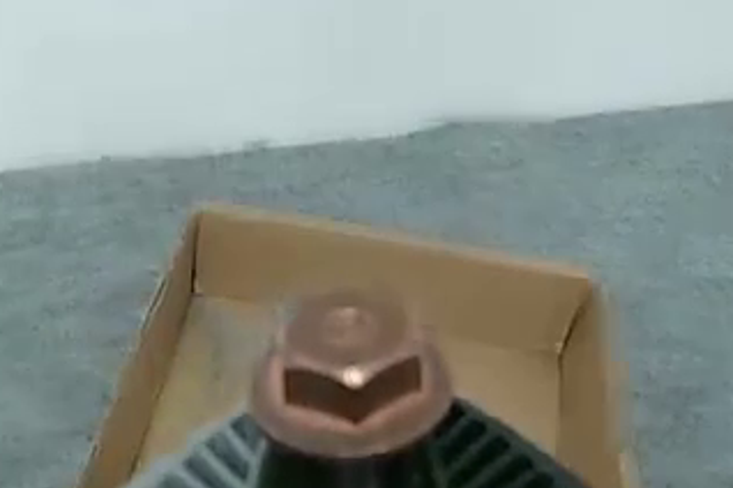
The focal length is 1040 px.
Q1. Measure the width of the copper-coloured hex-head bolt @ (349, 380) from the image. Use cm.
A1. Looks like 2.0 cm.

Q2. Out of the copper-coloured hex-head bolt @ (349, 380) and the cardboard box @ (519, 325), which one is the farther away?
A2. The cardboard box lies farther out.

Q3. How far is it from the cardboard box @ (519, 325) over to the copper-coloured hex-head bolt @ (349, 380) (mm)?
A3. Roughly 368 mm in a straight line.

